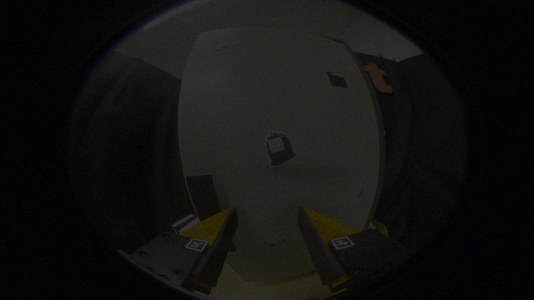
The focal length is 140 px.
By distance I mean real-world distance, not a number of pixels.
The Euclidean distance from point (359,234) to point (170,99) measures 42 inches.
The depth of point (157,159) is 23 inches.
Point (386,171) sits 25 inches from the camera.
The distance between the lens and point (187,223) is 18 inches.
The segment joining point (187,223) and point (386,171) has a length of 45 inches.
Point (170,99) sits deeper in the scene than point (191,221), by 7 inches.
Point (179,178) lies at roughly 28 inches from the camera.
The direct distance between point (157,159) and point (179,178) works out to 8 inches.
